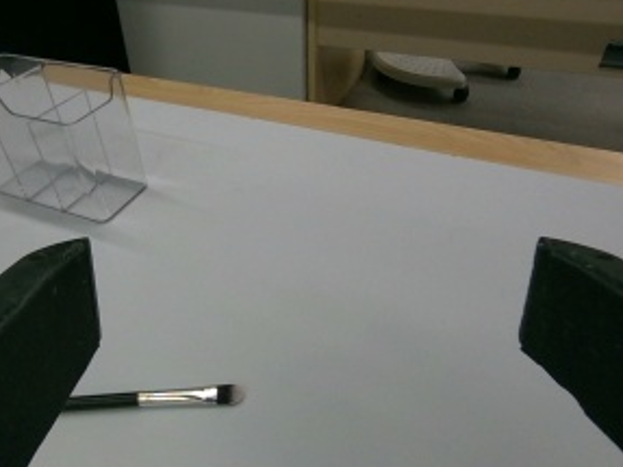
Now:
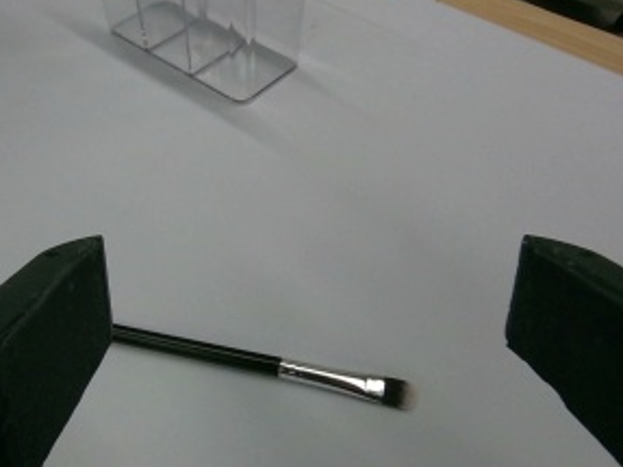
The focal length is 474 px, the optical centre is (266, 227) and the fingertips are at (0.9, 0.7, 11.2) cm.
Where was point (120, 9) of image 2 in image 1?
[1, 174]
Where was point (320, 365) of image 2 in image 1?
[168, 389]
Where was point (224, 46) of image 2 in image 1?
[91, 184]
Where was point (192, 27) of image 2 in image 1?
[63, 175]
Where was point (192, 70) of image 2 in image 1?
[64, 207]
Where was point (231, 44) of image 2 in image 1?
[95, 181]
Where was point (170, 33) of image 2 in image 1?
[44, 184]
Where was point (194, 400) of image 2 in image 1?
[71, 443]
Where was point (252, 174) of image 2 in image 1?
[115, 271]
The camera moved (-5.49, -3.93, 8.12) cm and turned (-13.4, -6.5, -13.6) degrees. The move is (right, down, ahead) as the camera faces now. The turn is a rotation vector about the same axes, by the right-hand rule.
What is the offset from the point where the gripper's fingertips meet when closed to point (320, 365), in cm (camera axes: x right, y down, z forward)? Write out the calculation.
Same point in image 1: (168, 389)
Lens distortion: small
Corrected for the turn = (168, 389) rotated by (13.4, 6.5, 13.6) degrees = (206, 252)
Shift in x = 206 - 320 = -114 px
Pixels from centre = 206 - 266 = -60 px
Depth = (focal length · move right - pixels from centre · move ahead) / shift = (474 · (-5.49) - (-60) · 8.12) / (-114) = (-2602.26 - (-487.2)) / (-114) = -2115.06 / (-114) = 18.6 cm
Right of the camera = (x - centre x) · depth / focal length = (320 - 266) · 18.6 / 474 = 2.1 cm
Down from the camera = (y - centre y) · depth / focal length = (365 - 227) · 18.6 / 474 = 5.4 cm
From the fingertips = (right, down, depth) - fingertips = (2.1, 5.4, 18.6) - (0.9, 0.7, 11.2) = (1.2, 4.7, 7.4) cm
Would the fingertips close on that exact spot? no
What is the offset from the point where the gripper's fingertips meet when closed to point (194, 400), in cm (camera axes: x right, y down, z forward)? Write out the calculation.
Same point in image 1: (71, 443)
Lens distortion: small
Corrected for the turn = (71, 443) rotated by (13.4, 6.5, 13.6) degrees = (113, 276)
Shift in y = 276 - 400 = -124 px
Pixels from centre = 276 - 227 = 49 px
Depth = (focal length · move down - pixels from centre · move ahead) / shift = (474 · (-3.93) - 49 · 8.12) / (-124) = (-1862.82 - 397.88) / (-124) = -2260.7 / (-124) = 18.2 cm
Right of the camera = (x - centre x) · depth / focal length = (194 - 266) · 18.2 / 474 = -2.8 cm
Down from the camera = (y - centre y) · depth / focal length = (400 - 227) · 18.2 / 474 = 6.6 cm
From the fingertips = (right, down, depth) - fingertips = (-2.8, 6.6, 18.2) - (0.9, 0.7, 11.2) = (-3.7, 5.9, 7.0) cm
Would the fingertips close on that exact spot? no
